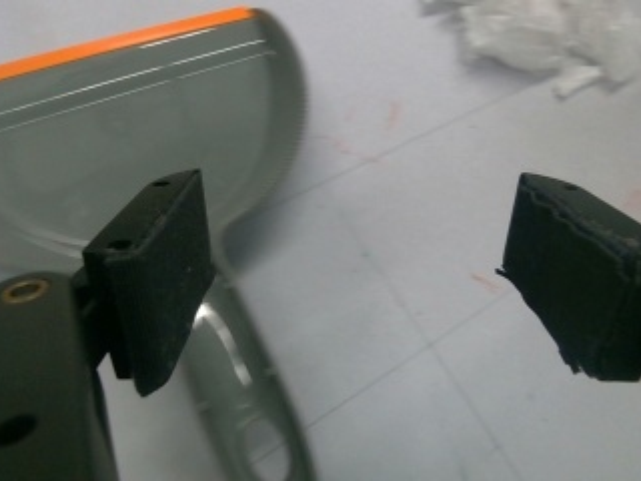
Between point (5, 307) and point (369, 75), the lens is nearest to point (5, 307).
In the comparison between point (345, 323) and point (559, 95), the closer to the camera is point (345, 323).
In camera coordinates, point (333, 147) has a depth of two hundred twenty-three millimetres.
Point (25, 183) sits one hundred ninety-six millimetres from the camera.
